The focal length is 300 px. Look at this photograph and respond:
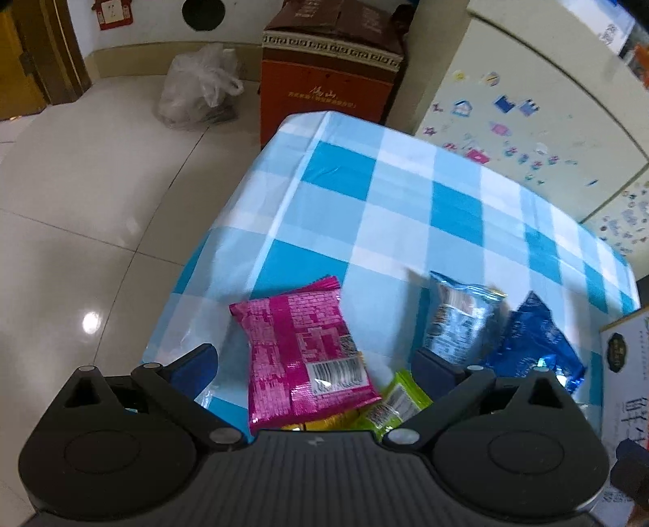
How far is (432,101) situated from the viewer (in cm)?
22.8

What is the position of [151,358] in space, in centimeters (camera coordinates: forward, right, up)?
(17.8, -11.2, -5.4)

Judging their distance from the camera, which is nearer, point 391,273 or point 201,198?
point 391,273

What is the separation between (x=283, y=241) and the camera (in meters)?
0.205

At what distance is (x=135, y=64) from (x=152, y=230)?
0.659 m

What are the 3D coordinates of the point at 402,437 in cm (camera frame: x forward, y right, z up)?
(6.1, 2.0, -3.7)

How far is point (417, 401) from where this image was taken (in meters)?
0.151

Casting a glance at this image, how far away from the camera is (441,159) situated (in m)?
0.263

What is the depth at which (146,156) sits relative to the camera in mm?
555

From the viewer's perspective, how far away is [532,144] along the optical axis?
0.735ft

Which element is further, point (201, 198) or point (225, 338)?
point (201, 198)

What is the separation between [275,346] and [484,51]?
0.271m

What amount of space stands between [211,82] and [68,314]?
514mm

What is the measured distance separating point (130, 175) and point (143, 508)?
0.672m

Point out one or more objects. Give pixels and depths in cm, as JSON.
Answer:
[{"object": "floor", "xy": [80, 202], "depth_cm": 49.4}, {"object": "red-brown box", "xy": [328, 73], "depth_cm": 38.0}, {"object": "blue-checked tablecloth", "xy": [406, 195], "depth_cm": 23.7}, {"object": "plastic bag", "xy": [198, 89], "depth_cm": 48.9}, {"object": "pink packet", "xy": [304, 356], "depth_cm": 15.4}]

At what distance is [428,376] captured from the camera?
11.3 cm

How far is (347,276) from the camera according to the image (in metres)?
0.201

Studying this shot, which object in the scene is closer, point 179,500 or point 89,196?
point 179,500
